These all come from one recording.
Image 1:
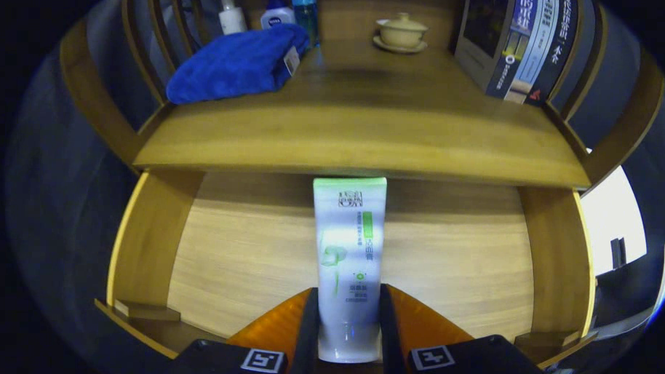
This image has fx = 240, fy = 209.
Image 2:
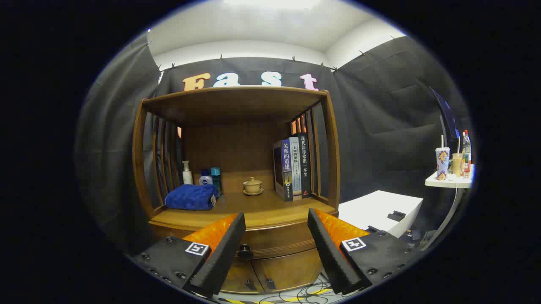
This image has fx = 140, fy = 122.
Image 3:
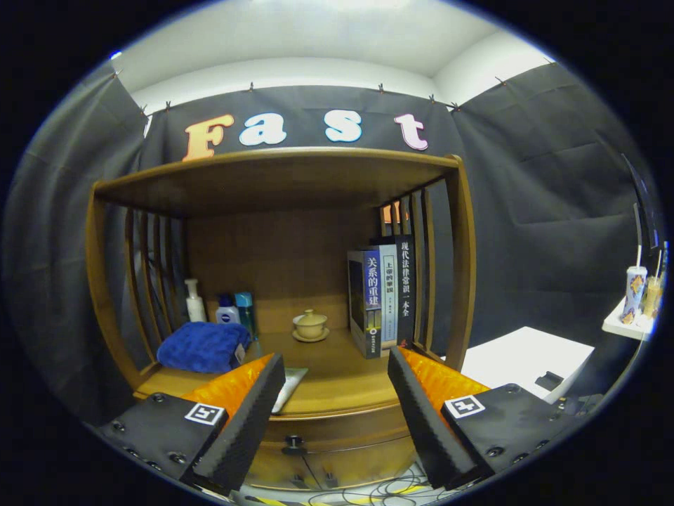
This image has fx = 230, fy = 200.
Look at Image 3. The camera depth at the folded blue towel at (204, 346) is 379 millimetres.
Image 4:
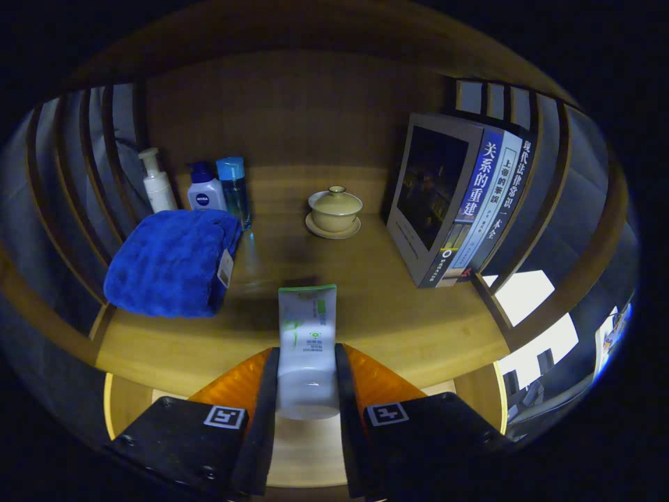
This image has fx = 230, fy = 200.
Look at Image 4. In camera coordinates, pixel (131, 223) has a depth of 259 millimetres.
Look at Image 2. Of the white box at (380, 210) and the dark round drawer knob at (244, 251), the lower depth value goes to the dark round drawer knob.
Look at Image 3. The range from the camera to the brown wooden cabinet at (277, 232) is 618 millimetres.
